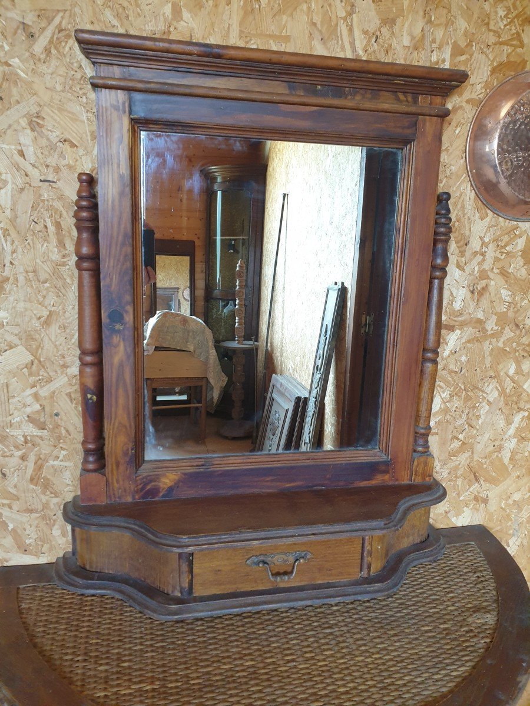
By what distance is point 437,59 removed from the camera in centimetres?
104

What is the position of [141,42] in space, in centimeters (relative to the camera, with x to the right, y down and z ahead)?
(-21, -53, 85)

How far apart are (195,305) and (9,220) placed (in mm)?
383

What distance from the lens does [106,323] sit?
0.96m

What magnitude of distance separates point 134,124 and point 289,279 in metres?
0.42

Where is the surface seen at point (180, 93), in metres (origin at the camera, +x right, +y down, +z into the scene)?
(-0.15, -0.47, 0.90)

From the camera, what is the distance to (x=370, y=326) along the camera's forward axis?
1113 mm

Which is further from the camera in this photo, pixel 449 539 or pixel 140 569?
pixel 449 539

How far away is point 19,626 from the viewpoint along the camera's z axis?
0.87m

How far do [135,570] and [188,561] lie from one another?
0.39 ft

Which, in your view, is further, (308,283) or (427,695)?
(308,283)

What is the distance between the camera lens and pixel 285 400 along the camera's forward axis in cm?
110

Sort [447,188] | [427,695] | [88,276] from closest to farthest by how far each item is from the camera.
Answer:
1. [427,695]
2. [88,276]
3. [447,188]

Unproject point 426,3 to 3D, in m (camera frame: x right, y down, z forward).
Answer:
(0.33, -0.71, 1.02)

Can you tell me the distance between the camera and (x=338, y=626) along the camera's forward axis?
917mm

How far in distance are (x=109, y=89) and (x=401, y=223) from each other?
2.04ft

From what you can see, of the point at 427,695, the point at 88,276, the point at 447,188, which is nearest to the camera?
the point at 427,695

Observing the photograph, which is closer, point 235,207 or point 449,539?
point 235,207

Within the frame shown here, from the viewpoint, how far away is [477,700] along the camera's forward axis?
30.9 inches

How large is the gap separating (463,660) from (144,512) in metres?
0.62

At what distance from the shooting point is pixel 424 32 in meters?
1.02

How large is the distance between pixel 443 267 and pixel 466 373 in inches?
11.5

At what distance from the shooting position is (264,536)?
2.99 ft
